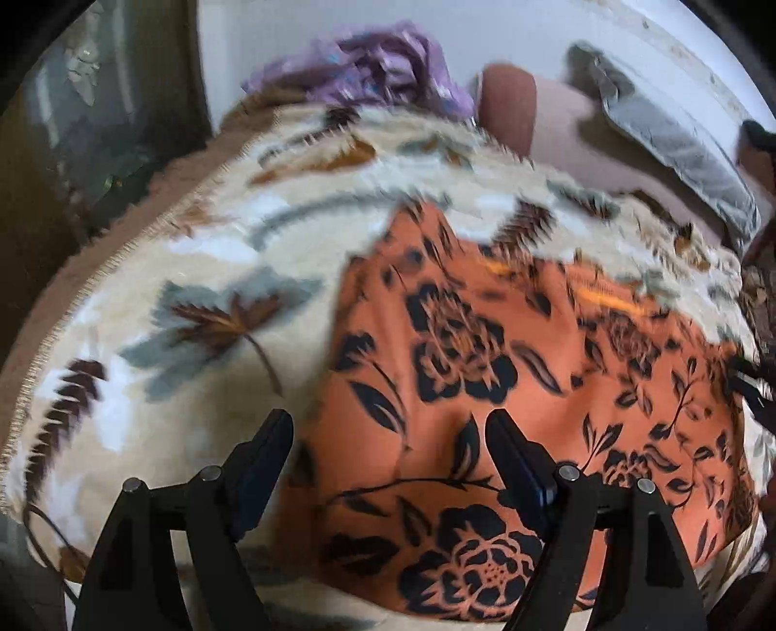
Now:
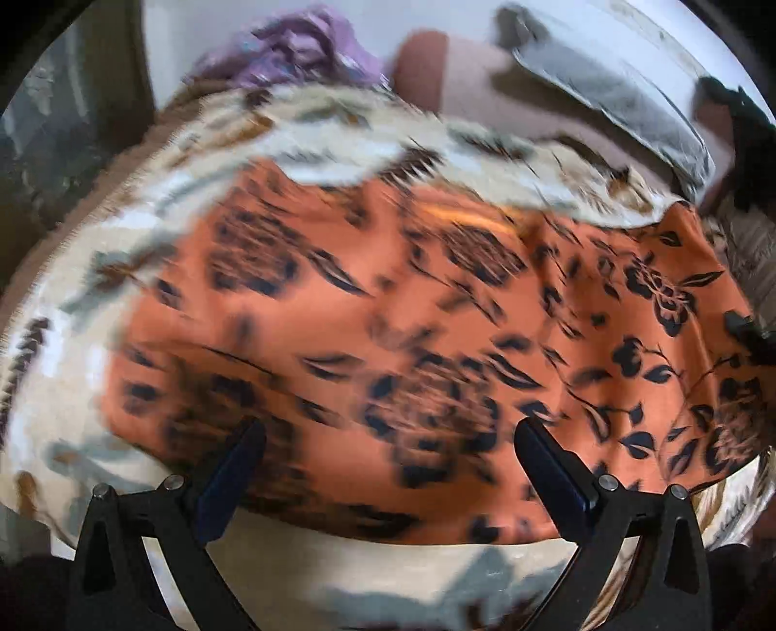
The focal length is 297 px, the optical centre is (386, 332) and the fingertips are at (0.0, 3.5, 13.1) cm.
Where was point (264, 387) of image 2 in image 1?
[502, 508]
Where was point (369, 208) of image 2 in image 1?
[550, 294]
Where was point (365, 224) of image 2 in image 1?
[551, 313]
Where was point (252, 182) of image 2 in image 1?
[427, 241]
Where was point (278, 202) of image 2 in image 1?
[453, 270]
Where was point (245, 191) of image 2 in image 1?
[426, 255]
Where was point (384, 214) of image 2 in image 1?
[566, 303]
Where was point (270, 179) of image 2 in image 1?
[442, 236]
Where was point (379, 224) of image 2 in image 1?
[564, 315]
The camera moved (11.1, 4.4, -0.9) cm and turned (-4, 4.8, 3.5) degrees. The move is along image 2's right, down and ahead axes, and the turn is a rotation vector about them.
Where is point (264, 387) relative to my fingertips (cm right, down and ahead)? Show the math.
Same point in image 1: (502, 508)
Lens distortion: too large to triangulate
Depth ≈ 13.4 cm
Right of the camera ≈ -6.0 cm
Down from the camera ≈ 2.7 cm
From the fingertips = (right, down, depth) − fingertips = (-6.0, 2.7, 13.4) − (0.0, 3.5, 13.1) = (-6.0, -0.8, 0.3) cm
Would closing now pinch that exact spot? no
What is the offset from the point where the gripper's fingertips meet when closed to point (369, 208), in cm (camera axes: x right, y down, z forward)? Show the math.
Same point in image 1: (550, 294)
Lens distortion: too large to triangulate
Depth ≈ 19.7 cm
Right of the camera ≈ -1.2 cm
Down from the camera ≈ -8.7 cm
From the fingertips = (right, down, depth) − fingertips = (-1.2, -8.7, 19.7) − (0.0, 3.5, 13.1) = (-1.2, -12.2, 6.6) cm
Would closing now pinch that exact spot? no
